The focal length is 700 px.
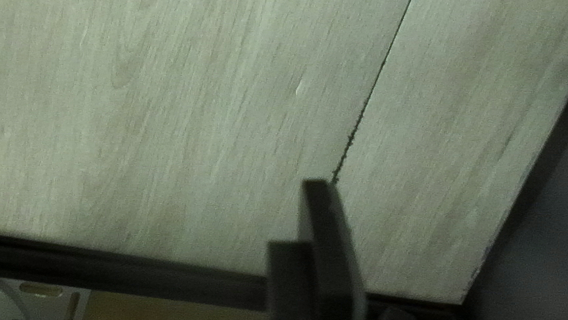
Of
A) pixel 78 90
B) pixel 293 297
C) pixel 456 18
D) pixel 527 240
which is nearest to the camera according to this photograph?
pixel 293 297

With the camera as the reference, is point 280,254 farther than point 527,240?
No

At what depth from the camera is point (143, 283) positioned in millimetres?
474

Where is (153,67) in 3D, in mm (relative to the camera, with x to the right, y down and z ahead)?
(-80, -56, 432)

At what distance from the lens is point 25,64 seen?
408mm

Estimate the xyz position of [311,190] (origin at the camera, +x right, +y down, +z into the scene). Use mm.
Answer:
(5, 6, 141)

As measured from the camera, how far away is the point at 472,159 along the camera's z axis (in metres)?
0.533

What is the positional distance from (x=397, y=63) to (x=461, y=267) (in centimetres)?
19.1

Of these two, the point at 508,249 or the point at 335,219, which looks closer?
the point at 335,219

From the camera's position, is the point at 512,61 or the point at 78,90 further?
the point at 512,61

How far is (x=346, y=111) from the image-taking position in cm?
48.4

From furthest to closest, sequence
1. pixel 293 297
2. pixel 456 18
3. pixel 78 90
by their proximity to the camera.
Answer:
pixel 456 18, pixel 78 90, pixel 293 297

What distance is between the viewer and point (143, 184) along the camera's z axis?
1.516 ft

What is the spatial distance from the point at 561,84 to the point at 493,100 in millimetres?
54

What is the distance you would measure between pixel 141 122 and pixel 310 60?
0.115 meters

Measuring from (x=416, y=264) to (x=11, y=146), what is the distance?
317 mm

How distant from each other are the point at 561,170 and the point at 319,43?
0.780 feet

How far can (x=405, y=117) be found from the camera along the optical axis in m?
0.501

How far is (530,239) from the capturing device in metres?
0.598

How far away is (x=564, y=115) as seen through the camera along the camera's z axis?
0.543 m

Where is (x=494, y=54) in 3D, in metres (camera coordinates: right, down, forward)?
(0.145, -0.072, 0.500)

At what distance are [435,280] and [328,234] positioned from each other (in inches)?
18.50

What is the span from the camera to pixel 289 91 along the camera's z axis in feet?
1.526
